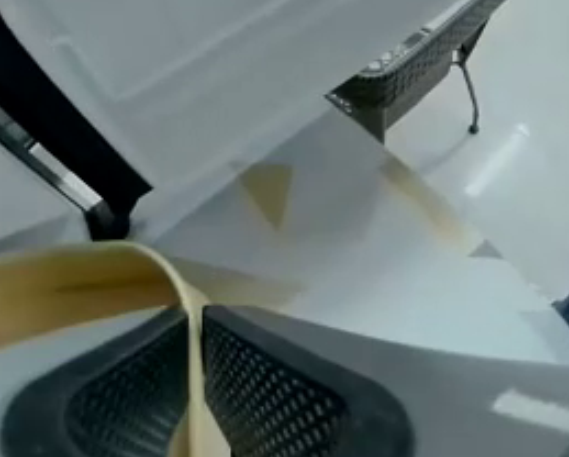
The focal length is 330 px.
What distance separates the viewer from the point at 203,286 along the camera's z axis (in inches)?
9.22

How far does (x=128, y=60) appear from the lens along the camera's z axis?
154mm

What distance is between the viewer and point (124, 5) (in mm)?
129

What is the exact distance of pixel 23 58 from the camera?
11.3cm

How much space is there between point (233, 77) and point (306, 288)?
14.3 cm

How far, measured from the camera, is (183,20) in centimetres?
15.7

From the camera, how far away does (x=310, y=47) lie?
0.200 m

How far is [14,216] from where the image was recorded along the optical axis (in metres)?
0.172

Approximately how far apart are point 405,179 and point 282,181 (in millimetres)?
90

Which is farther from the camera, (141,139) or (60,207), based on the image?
(60,207)

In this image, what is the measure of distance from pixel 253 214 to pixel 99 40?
16.2 cm

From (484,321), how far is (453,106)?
112.6 cm

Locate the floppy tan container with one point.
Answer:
[45, 295]

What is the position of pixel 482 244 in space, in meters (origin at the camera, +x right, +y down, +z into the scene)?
(0.127, 0.014, 0.213)

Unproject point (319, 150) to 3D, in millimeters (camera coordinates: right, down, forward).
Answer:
(29, -61, 264)

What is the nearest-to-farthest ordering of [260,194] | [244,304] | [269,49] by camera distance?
1. [269,49]
2. [244,304]
3. [260,194]

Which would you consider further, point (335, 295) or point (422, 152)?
point (422, 152)

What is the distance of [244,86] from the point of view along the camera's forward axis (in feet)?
0.625
